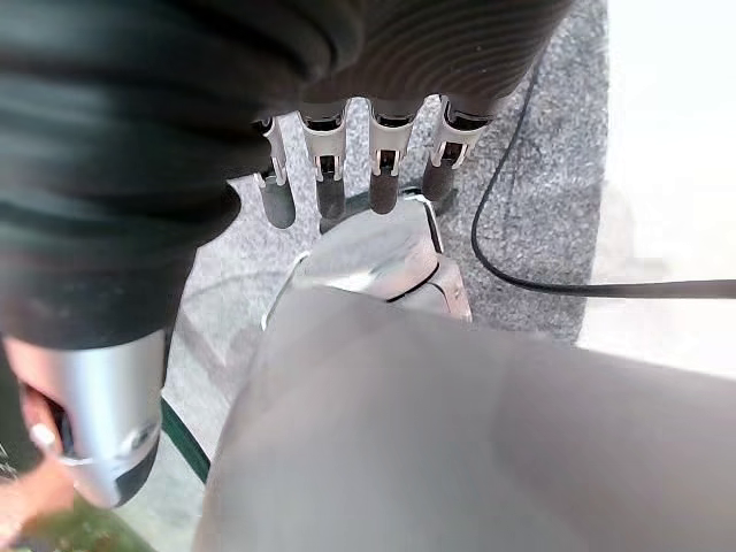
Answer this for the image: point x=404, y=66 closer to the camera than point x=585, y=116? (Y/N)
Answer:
Y
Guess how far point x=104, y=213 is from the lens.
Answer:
4.7 cm
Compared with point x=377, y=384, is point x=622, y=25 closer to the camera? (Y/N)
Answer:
N
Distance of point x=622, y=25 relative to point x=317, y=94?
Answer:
59.5 cm
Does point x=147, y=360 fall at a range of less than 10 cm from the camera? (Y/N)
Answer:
Y
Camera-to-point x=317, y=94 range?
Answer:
8.5 cm
